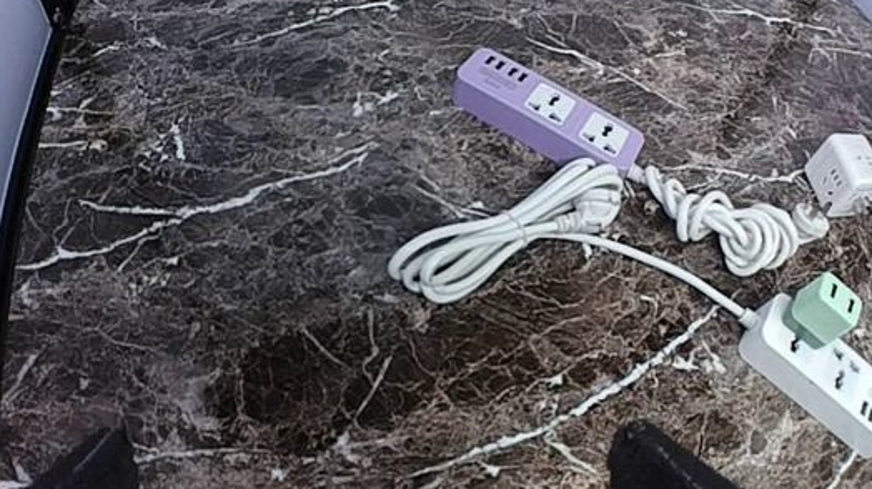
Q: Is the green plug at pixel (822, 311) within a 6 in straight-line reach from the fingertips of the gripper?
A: Nope.
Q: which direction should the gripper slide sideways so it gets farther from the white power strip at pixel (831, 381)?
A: left
